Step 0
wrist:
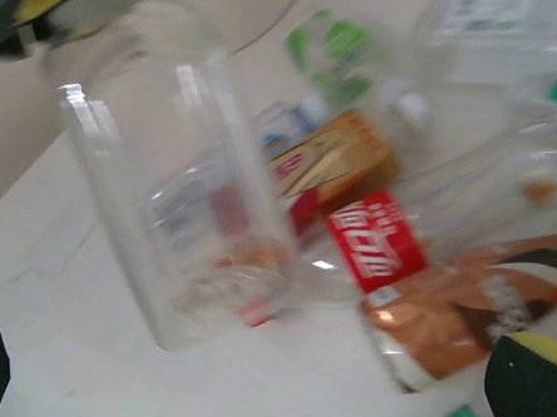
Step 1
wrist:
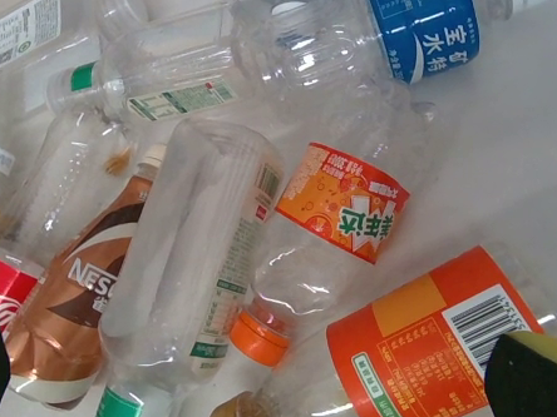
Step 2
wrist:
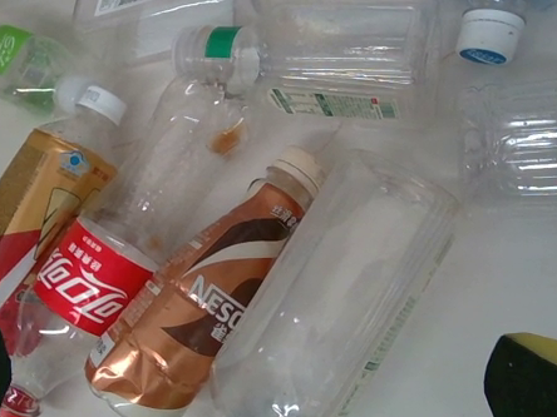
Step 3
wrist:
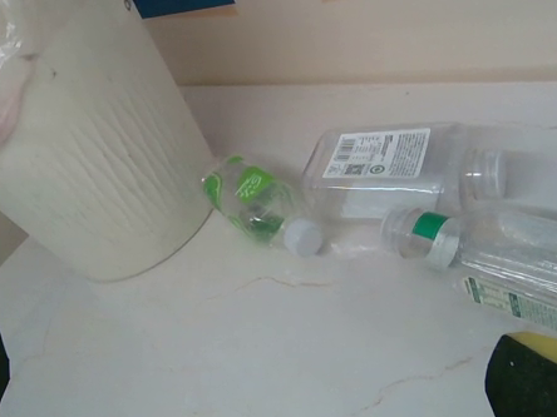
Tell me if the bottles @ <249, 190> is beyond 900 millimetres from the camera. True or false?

False

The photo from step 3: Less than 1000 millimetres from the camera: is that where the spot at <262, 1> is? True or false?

True

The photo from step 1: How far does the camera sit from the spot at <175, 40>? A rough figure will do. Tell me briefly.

Looks like 335 millimetres.

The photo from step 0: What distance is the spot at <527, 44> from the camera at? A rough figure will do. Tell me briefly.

It's 356 millimetres away.

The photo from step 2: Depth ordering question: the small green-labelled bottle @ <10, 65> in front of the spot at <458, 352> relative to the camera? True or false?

False

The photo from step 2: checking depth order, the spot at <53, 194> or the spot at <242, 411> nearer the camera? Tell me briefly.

The spot at <242, 411>, by the look of it.

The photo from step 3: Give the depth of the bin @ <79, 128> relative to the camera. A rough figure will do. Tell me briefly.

406 millimetres.

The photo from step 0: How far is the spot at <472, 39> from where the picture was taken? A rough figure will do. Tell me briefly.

The spot at <472, 39> sits about 377 millimetres away.

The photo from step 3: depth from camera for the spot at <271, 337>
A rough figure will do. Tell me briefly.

414 millimetres, roughly.

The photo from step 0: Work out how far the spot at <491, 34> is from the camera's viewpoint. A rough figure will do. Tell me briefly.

373 millimetres or so.

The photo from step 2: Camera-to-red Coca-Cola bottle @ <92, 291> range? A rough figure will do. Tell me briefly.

Its depth is about 260 millimetres.

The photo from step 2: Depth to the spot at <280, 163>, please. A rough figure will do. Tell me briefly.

About 281 millimetres from the camera.

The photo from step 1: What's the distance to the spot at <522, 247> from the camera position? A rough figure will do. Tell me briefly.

About 252 millimetres from the camera.

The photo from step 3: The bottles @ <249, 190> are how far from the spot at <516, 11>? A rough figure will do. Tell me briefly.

Looks like 299 millimetres.

